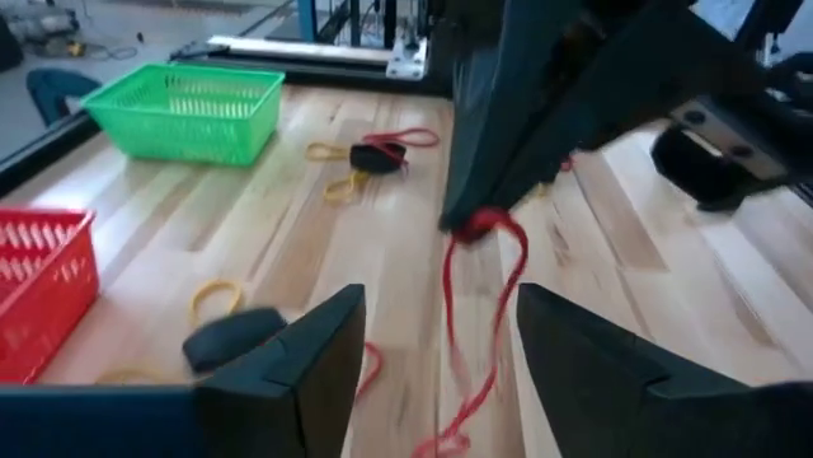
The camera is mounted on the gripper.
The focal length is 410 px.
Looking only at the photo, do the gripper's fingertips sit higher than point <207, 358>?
Yes.
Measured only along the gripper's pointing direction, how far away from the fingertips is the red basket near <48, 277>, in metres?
0.096 m ahead.
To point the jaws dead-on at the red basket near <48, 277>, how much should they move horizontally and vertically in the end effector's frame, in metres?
The gripper should go 0.200 m left and 0.040 m down.
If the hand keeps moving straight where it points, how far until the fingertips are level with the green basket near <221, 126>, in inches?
About 10.7 in, forward only.
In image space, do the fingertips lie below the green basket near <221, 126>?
Yes.
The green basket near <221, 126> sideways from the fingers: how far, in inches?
6.9 in left or so.
